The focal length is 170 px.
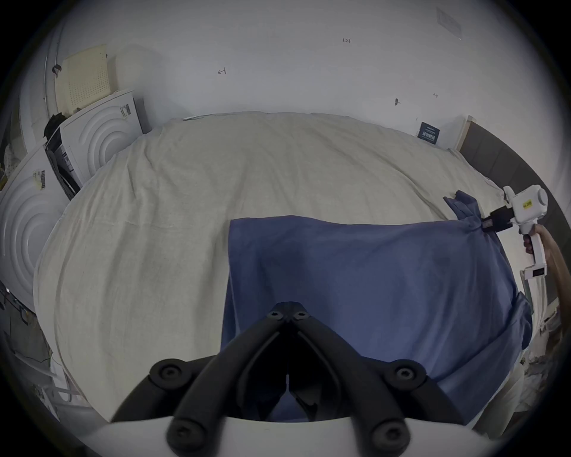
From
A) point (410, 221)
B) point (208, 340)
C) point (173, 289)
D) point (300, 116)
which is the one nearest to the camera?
point (208, 340)

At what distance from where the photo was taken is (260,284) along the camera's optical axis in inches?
6.33

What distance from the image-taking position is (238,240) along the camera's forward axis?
192mm

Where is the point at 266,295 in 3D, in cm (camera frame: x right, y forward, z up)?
(-1.8, 15.6, -6.4)

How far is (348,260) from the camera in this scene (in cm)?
18.5

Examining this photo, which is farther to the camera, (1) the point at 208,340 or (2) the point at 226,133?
(2) the point at 226,133

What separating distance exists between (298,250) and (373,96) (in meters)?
1.01

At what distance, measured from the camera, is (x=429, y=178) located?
0.35 m

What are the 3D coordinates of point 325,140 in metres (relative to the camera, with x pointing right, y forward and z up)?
(0.115, 0.439, 0.257)

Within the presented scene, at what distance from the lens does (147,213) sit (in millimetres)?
233

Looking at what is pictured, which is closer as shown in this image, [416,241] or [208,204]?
[416,241]

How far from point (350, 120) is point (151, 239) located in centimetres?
86.7

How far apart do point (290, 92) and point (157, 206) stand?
0.87m

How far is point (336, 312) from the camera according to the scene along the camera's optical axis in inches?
5.91

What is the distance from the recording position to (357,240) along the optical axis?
20.0 centimetres

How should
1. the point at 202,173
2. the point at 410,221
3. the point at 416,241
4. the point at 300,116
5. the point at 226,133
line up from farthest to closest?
the point at 300,116 > the point at 226,133 > the point at 202,173 > the point at 410,221 > the point at 416,241

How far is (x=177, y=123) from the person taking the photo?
654 millimetres

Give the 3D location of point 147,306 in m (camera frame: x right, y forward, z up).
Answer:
(-0.162, 0.142, -0.092)

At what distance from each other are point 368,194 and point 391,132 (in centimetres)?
67.6

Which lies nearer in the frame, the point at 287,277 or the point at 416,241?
the point at 287,277

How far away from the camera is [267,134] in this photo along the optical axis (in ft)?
1.49

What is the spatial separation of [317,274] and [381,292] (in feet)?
0.26

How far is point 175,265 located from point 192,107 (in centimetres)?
107.5
